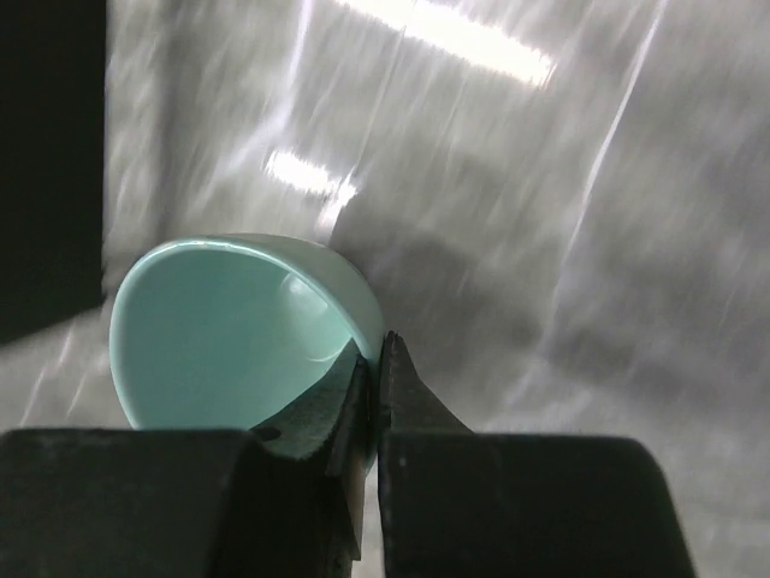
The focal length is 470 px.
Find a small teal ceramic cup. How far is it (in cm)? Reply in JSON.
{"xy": [229, 324], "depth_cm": 16.6}
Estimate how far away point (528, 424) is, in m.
0.179
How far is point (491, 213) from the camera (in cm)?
15.8
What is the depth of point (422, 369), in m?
0.190
